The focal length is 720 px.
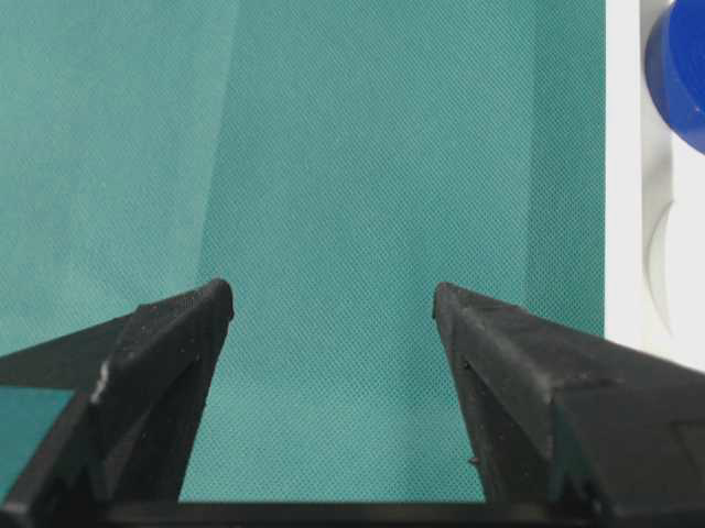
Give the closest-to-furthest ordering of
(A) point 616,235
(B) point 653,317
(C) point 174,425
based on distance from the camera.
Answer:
(C) point 174,425 → (A) point 616,235 → (B) point 653,317

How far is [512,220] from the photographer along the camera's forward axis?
10.09 inches

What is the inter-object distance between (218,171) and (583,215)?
13.1cm

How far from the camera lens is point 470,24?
270mm

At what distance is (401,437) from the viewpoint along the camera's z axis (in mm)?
239

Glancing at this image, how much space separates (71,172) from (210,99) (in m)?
0.055

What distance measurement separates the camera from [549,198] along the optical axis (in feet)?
0.848

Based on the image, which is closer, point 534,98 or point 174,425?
point 174,425

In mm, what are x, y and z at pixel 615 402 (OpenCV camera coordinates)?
(32, 15, 85)

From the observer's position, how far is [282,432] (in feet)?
0.779

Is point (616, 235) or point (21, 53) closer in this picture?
point (616, 235)

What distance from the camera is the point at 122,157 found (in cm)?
25.3

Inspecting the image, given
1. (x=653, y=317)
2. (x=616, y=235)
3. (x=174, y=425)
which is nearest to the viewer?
(x=174, y=425)

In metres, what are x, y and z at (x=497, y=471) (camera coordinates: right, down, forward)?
(0.025, 0.033, 0.119)

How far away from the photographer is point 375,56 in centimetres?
26.6

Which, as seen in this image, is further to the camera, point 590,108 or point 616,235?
point 590,108

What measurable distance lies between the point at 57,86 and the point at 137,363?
0.191m

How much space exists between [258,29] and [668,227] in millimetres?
163

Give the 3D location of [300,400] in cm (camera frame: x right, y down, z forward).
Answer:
(-1.6, 4.2, 24.0)

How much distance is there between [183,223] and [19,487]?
0.178 meters

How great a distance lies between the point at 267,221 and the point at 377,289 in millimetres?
45

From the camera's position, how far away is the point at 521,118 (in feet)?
0.866

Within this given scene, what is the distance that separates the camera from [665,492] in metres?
0.079
